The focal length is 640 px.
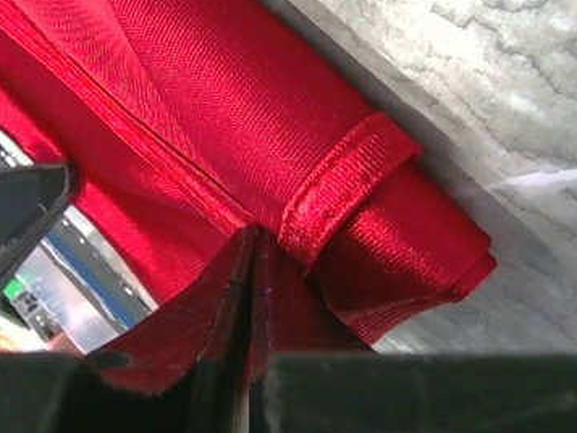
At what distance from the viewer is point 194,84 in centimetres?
10.3

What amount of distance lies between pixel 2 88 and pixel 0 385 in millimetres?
214

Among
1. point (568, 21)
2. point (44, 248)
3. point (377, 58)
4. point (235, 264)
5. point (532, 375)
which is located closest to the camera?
point (532, 375)

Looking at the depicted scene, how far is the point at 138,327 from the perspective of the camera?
0.299 feet

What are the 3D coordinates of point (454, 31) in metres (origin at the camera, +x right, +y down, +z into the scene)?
(0.021, -0.023, 0.077)

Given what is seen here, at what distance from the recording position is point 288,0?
0.10m

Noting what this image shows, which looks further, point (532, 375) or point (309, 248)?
point (309, 248)

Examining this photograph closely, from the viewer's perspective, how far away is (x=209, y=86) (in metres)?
0.10

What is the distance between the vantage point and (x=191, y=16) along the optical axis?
0.10 metres

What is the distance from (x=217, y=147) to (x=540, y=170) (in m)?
0.05

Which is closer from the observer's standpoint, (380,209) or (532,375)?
(532,375)

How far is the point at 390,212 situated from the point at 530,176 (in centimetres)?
2.1

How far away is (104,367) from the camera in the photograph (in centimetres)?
7.2

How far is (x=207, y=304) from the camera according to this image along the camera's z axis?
0.323 feet

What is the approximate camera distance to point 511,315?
0.11 meters

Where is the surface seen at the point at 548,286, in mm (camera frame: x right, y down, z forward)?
(39, 10, 96)

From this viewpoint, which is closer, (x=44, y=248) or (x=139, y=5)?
(x=139, y=5)

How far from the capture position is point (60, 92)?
19.2cm

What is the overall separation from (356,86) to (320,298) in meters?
0.04

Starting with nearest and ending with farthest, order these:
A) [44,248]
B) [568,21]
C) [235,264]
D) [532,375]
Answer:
[532,375] < [568,21] < [235,264] < [44,248]

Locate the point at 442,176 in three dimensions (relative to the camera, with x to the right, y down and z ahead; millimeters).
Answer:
(23, -6, 97)

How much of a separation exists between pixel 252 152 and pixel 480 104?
37mm

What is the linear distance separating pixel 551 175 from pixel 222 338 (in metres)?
0.05
